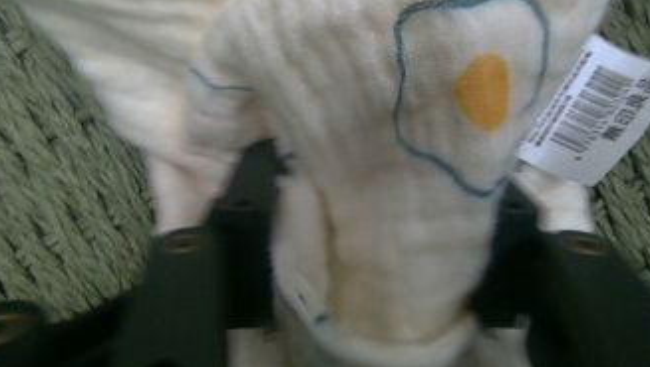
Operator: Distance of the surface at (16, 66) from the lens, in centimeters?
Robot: about 10.4 centimeters
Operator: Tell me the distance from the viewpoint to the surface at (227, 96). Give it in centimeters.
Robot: about 9.2 centimeters
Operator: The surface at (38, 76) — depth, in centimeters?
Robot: about 10.5 centimeters
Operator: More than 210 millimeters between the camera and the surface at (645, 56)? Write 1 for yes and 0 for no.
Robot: 0
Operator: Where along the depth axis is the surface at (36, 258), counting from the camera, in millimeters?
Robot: about 112 millimeters
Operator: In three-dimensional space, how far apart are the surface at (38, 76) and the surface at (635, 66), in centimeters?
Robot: about 14.6 centimeters
